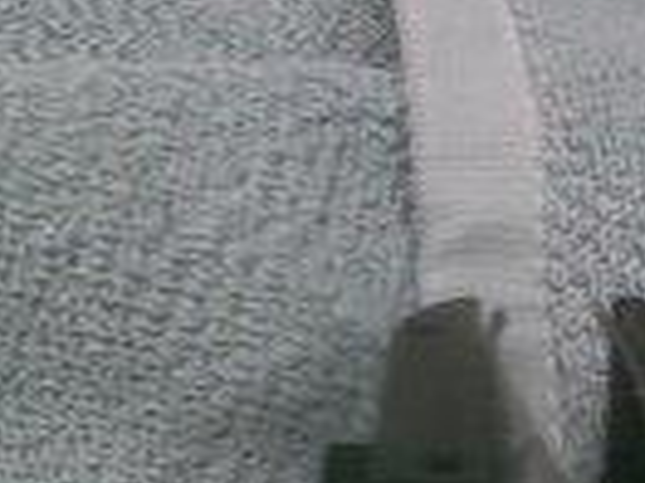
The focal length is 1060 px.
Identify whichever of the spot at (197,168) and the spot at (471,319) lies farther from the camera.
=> the spot at (197,168)
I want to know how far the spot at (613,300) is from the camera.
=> approximately 10.8 centimeters
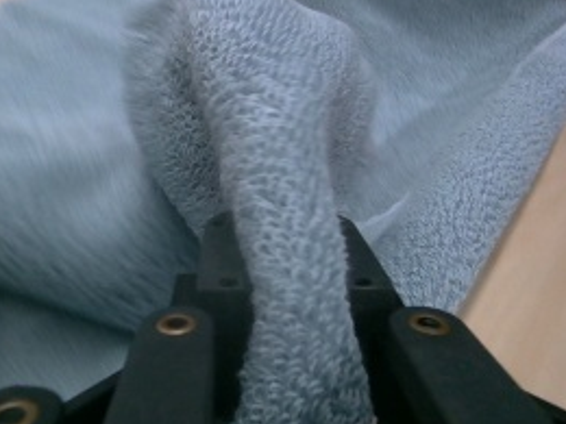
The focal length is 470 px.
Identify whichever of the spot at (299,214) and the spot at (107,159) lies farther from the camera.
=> the spot at (107,159)
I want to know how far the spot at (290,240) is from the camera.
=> approximately 8.3 centimeters
